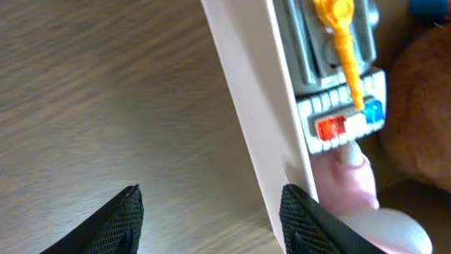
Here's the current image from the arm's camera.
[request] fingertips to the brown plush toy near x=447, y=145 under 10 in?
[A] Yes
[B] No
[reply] [A] Yes
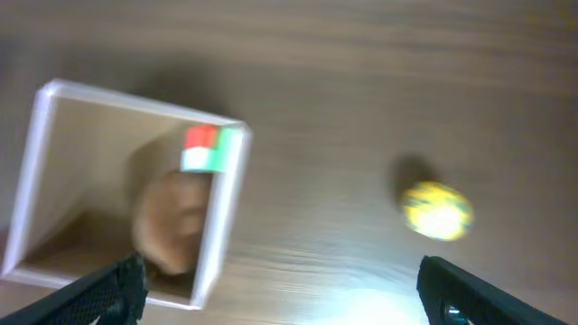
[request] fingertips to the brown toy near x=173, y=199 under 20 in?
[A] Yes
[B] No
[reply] [A] Yes
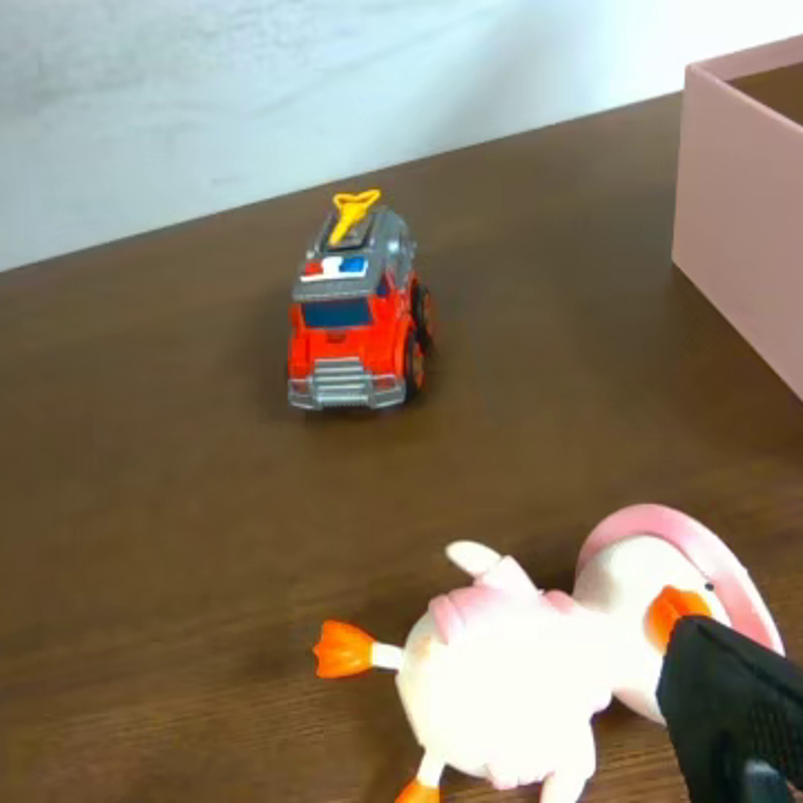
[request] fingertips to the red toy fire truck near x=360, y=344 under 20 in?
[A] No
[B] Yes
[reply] [B] Yes
